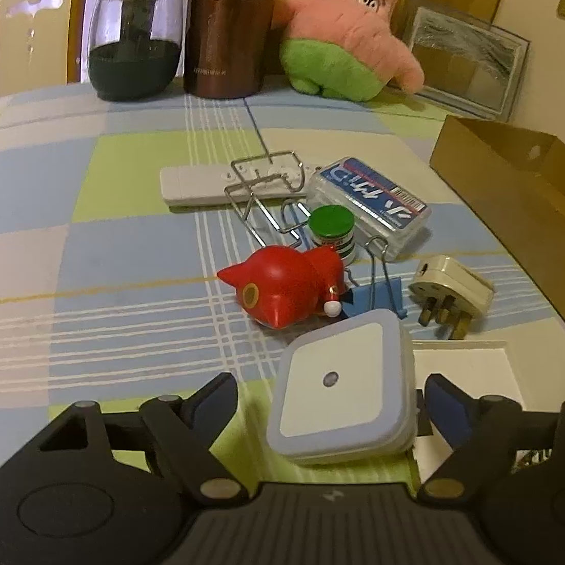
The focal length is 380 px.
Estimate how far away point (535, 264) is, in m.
0.291
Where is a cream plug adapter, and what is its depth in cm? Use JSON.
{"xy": [451, 289], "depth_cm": 21.1}
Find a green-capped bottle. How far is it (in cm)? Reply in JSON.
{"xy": [331, 230], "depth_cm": 24.0}
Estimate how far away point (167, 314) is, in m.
0.204
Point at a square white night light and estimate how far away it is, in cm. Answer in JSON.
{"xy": [344, 397], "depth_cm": 14.8}
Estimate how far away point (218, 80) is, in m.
0.409
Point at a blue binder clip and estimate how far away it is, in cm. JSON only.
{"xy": [380, 294], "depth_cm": 22.7}
